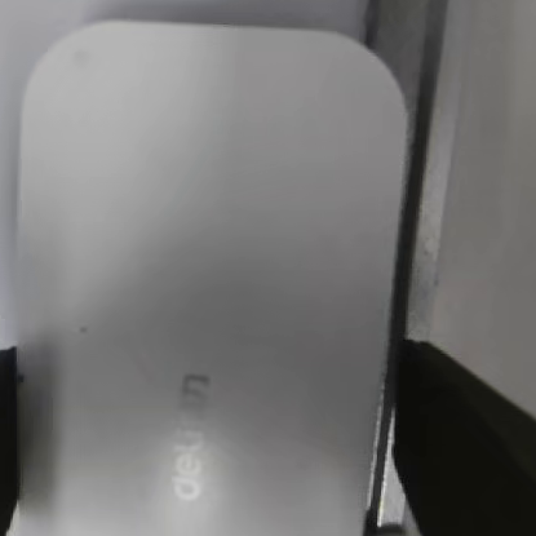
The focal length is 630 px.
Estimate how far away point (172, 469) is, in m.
0.11
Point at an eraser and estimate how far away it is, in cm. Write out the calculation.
Position in the image: (213, 227)
Opposite edges: (26, 305), (389, 305)
Span in the image = 389 - 26 = 363 px
Actual span ≈ 6.1 cm
Distance = focal length * actual span / span in the image = 630 * 6.1 / 363 = 10.6 cm
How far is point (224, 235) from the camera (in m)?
0.10
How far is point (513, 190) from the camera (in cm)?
13.3
